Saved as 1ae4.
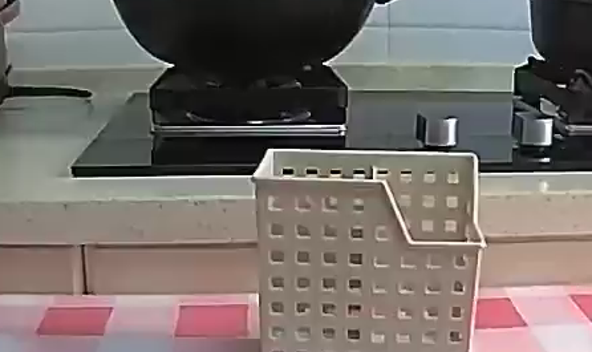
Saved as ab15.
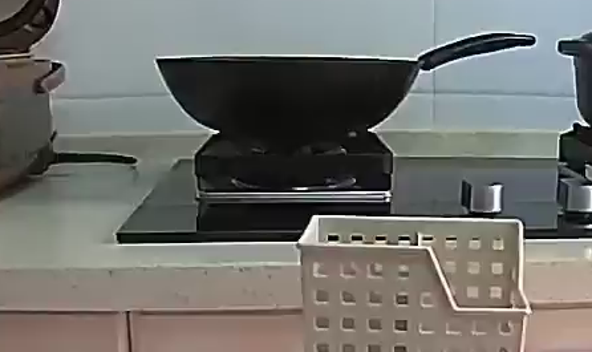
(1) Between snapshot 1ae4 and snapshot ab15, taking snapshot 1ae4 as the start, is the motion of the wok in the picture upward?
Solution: no
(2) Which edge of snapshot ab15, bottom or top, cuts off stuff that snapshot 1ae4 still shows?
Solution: bottom
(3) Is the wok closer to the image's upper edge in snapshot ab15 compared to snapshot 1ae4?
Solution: no
